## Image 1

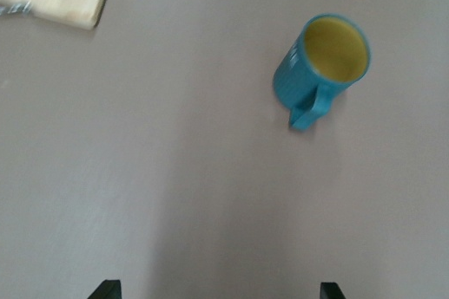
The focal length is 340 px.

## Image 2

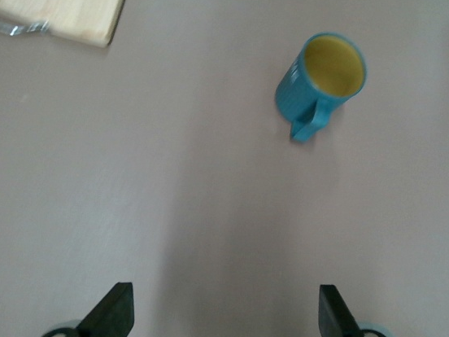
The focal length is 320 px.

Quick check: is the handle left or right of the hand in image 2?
right
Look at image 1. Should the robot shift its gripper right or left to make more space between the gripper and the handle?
left
